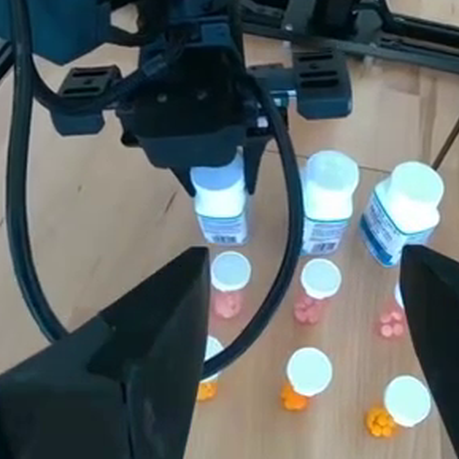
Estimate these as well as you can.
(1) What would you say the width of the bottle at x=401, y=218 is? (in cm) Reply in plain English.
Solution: roughly 5.4 cm
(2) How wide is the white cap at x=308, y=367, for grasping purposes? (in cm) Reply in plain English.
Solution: Looks like 2.7 cm.
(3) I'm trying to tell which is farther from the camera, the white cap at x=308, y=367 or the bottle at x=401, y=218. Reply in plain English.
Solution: The more distant is the bottle.
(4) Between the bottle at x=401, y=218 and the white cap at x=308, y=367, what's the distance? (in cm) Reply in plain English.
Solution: ~13.3 cm
